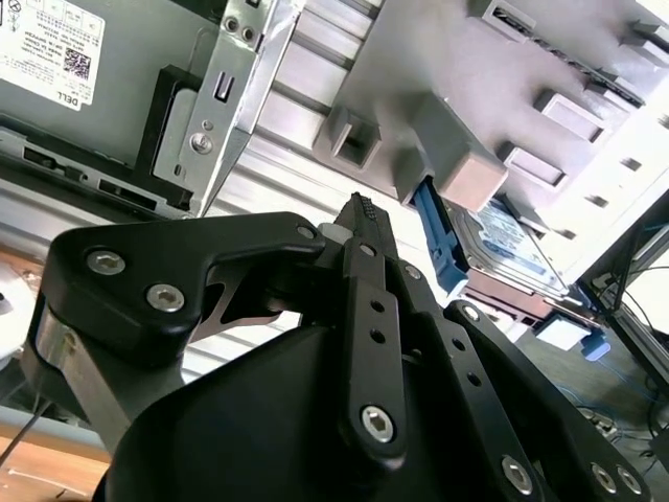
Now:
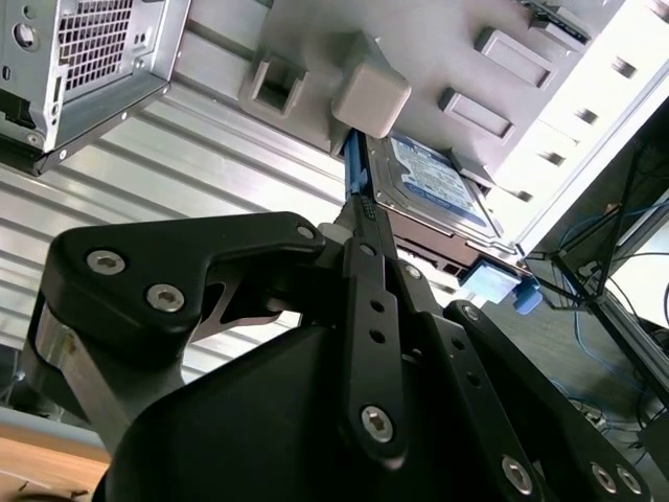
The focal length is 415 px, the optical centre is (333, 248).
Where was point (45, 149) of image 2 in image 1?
hidden
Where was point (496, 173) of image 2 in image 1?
[545, 215]
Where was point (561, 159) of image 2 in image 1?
[605, 202]
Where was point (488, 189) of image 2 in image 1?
[543, 234]
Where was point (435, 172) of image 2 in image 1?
[500, 222]
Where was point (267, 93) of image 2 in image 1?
[345, 149]
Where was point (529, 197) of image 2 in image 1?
[573, 235]
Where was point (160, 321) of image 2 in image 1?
on the gripper
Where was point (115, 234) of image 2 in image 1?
on the gripper
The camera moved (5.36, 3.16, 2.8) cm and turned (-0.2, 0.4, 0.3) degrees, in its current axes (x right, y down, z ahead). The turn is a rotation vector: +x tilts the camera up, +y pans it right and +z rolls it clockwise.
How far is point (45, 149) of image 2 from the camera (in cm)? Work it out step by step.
Same point in image 1: hidden, so can't triangulate
Estimated depth ≈ 17.7 cm
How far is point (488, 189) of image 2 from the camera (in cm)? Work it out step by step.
Same point in image 1: (543, 234)
Lens distortion: small
Corrected for the turn = (543, 234) rotated by (0.2, -0.4, -0.3) degrees = (539, 232)
Disparity in x = 539 - 488 = 51 px
Pixels from centre = 539 - 333 = 206 px
Depth = (focal length * move right - pixels from centre * move ahead) / disparity = (415 * 5.36 - 206 * 2.8) / 51 = (2224.4 - 576.8) / 51 = 1647.6 / 51 = 32.3 cm
